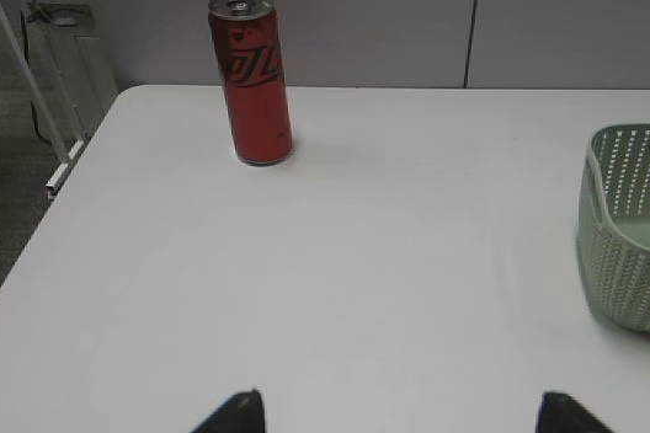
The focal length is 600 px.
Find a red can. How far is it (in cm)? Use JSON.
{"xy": [251, 81], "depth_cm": 51.1}
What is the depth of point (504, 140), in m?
0.606
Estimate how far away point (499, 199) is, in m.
0.540
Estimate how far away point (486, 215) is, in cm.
52.4
